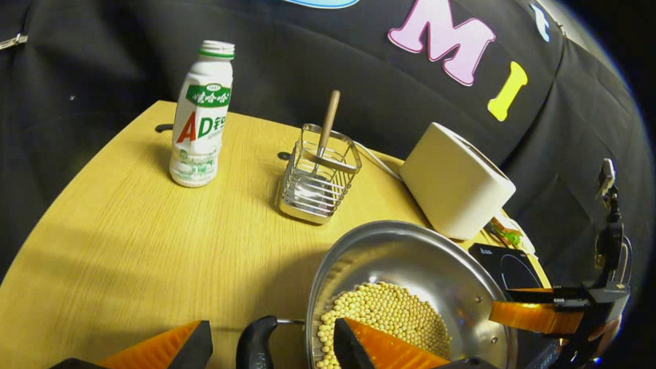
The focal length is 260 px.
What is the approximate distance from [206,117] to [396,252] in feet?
0.877

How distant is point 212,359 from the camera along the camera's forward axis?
0.461ft

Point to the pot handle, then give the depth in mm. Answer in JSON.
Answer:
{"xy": [257, 367], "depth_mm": 92}

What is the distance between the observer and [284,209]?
0.313 meters

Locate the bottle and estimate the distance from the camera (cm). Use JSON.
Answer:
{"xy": [200, 120], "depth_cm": 23.4}

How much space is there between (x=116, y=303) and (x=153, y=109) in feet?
1.444

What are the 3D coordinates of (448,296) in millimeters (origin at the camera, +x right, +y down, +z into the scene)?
(167, 157, 282)

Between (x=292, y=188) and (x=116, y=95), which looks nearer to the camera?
(x=292, y=188)

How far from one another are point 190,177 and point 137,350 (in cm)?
24.0

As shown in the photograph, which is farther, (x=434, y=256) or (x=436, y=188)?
(x=436, y=188)

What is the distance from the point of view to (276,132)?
52.3cm

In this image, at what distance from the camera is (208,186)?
1.005 feet

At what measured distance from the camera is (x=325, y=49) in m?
0.552

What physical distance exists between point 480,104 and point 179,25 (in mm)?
929

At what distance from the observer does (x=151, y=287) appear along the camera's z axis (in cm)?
16.6

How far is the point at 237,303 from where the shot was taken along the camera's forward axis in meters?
0.195

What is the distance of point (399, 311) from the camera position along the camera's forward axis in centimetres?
25.3

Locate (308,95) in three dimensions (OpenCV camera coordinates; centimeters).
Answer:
(-4.2, -26.0, 62.8)

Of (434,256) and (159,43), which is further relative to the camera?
(159,43)
